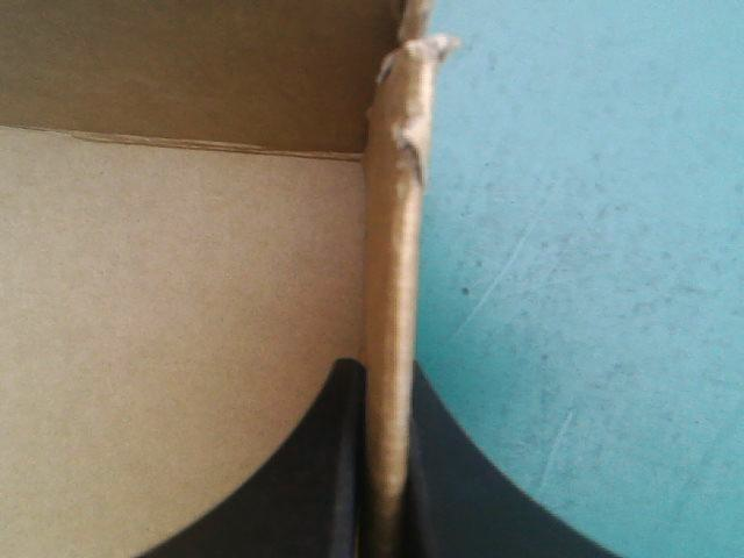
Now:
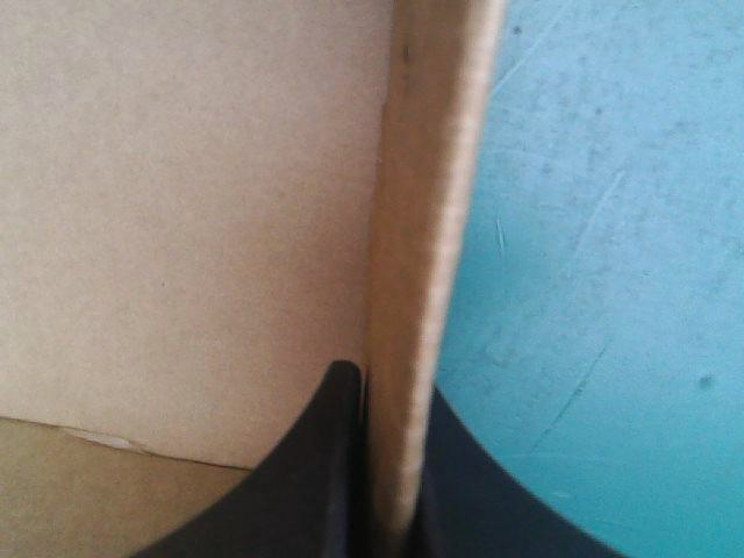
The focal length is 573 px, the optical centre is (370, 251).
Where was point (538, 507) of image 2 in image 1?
on the gripper
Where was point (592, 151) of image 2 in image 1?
[543, 394]
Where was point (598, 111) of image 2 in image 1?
[543, 358]
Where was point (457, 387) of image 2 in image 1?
out of view
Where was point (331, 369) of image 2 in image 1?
on the gripper
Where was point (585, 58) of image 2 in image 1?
[526, 313]
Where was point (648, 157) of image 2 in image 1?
[594, 398]
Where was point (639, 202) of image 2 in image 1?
[593, 440]
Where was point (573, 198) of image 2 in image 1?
[531, 437]
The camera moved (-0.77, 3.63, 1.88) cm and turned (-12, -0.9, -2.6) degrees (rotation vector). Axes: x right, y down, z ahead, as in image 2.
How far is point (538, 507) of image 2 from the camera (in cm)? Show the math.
Match in image 1: it moves with the camera, so can't triangulate
Depth by eye ≈ 7.1 cm
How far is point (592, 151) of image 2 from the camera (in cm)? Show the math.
Match in image 1: (543, 394)
Lens distortion: small
Corrected for the turn = (543, 394) rotated by (12, 0.9, 2.6) degrees = (544, 279)
Shift in y = 279 - 151 = 128 px
Pixels from centre = 279 - 251 = 28 px
Depth = (focal length · move down - pixels from centre · move ahead) / shift = (573 · 3.63 - 28 · 1.88) / 128 = (2079.99 - 52.64) / 128 = 2027.35 / 128 = 15.8 cm
